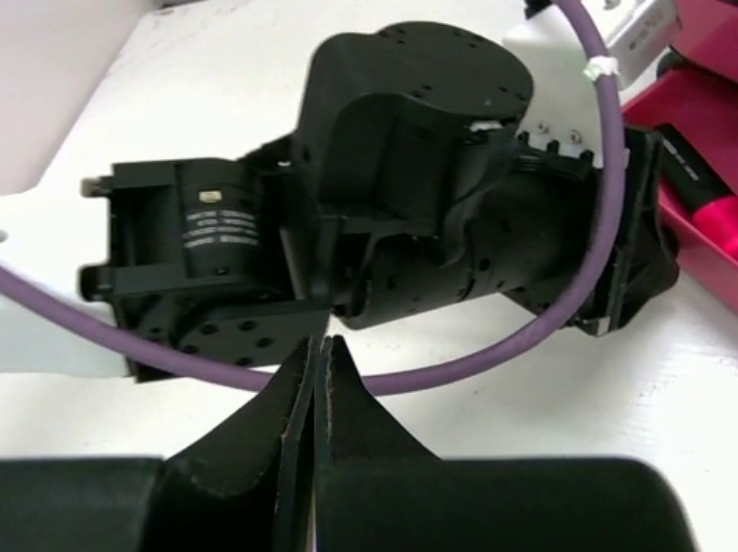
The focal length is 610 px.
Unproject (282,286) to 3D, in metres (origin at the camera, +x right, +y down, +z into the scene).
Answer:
(-0.031, 0.004, 0.218)

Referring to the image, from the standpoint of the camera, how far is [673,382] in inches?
13.74

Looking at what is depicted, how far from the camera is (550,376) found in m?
0.38

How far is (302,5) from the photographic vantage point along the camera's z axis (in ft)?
2.31

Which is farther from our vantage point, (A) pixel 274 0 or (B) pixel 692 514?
(A) pixel 274 0

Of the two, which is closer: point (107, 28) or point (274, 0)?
point (274, 0)

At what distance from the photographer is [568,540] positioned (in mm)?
31

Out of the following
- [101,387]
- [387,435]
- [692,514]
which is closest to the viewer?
[387,435]

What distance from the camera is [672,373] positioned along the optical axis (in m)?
0.35

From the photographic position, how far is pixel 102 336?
7.59 inches

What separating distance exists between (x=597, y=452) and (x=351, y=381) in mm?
284

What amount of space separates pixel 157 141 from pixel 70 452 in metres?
0.36

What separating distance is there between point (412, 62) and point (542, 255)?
0.379 feet

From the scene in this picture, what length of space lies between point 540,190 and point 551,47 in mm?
59

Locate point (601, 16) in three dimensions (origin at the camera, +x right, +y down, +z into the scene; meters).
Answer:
(0.092, -0.104, 0.245)

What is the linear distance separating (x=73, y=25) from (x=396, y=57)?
78.8 centimetres

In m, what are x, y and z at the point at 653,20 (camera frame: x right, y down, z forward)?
(0.113, -0.102, 0.245)

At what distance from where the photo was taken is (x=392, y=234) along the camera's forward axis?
216 millimetres

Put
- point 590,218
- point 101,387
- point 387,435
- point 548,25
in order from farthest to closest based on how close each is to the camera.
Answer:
point 101,387, point 590,218, point 548,25, point 387,435

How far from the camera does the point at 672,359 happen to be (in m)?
0.35

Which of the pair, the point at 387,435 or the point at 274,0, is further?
the point at 274,0

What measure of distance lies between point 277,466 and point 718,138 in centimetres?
41.0

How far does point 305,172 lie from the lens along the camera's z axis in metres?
0.21
